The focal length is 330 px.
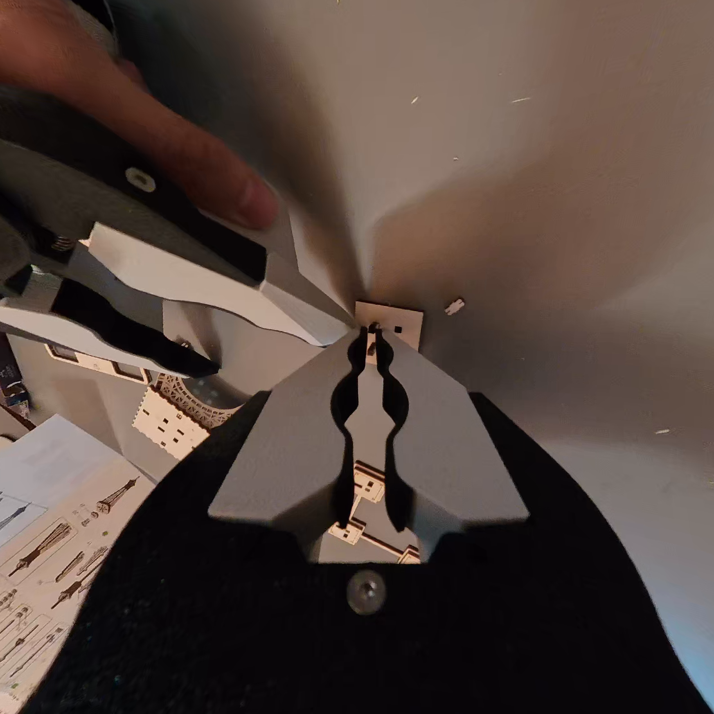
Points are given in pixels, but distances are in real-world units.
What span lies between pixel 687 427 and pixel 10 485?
1.320 feet

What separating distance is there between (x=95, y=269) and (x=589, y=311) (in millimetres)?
201

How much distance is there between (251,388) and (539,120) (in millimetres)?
188

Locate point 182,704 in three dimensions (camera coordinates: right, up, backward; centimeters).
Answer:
(-2.1, -4.2, -3.9)

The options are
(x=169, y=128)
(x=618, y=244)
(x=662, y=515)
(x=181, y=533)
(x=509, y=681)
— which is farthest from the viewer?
(x=662, y=515)

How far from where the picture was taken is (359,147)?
127mm

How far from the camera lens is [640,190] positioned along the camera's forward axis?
10.5 centimetres

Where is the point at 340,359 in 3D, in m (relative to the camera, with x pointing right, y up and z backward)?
(-0.005, -0.001, -0.112)

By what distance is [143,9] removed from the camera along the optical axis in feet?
0.428

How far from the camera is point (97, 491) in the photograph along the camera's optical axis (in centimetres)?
29.2

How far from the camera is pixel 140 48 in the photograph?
0.451 ft

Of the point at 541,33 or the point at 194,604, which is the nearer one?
the point at 194,604

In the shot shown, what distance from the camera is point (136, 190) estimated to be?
0.075 m

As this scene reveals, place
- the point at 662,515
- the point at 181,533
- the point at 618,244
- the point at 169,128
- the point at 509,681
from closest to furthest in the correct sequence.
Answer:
1. the point at 509,681
2. the point at 181,533
3. the point at 169,128
4. the point at 618,244
5. the point at 662,515

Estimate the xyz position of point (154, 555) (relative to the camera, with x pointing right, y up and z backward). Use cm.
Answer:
(-3.6, -3.5, -5.9)

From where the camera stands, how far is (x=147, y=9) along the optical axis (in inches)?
5.12

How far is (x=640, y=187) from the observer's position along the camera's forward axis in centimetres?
10.4

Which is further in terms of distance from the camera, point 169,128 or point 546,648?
point 169,128

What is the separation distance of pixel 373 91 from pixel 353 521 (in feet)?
0.806

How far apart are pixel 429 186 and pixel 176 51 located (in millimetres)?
111

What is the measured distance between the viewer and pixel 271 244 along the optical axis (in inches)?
4.90

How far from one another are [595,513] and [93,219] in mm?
126

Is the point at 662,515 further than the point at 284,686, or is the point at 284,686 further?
the point at 662,515
